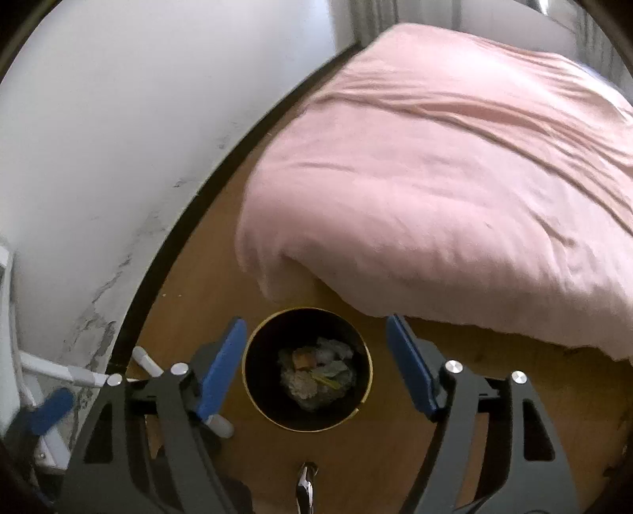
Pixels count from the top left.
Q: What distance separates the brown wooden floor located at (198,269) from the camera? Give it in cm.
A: I'd estimate 84.8cm.
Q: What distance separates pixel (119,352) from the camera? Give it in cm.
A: I'd estimate 67.5cm.
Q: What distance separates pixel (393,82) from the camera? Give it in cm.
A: I'd estimate 49.6cm.
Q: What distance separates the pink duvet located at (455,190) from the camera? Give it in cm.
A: I'd estimate 32.2cm.
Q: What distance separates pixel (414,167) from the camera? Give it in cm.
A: I'd estimate 35.5cm.
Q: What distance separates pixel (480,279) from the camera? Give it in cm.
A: I'd estimate 25.8cm.
